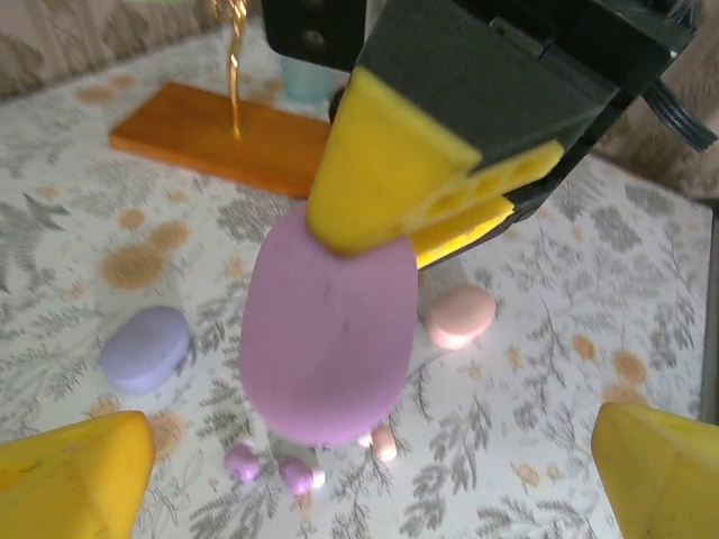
In this photo, the way the charging case at 327,338 must go, left or right, to reach the pink case at 460,316 is right.
Relative to the charging case at 327,338, the pink case at 460,316 in camera depth is farther.
Left/right direction to push the pink case at 460,316 to the wireless bluetooth earbuds: left.
Vertical direction in the photo, the wireless bluetooth earbuds to the charging case at 327,338: up.
the way the bluish-lilac case at 147,349 has to move sideways to be horizontally centred in the shot: right.
